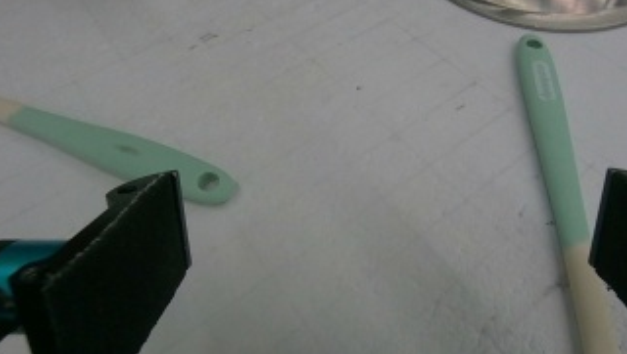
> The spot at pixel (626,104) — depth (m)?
0.167m or so.
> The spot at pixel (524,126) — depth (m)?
0.166m or so.
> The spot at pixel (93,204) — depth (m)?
0.164m or so.
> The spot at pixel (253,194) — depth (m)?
0.160m or so.
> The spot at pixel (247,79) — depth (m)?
0.195m or so.
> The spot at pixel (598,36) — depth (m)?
0.192m or so.
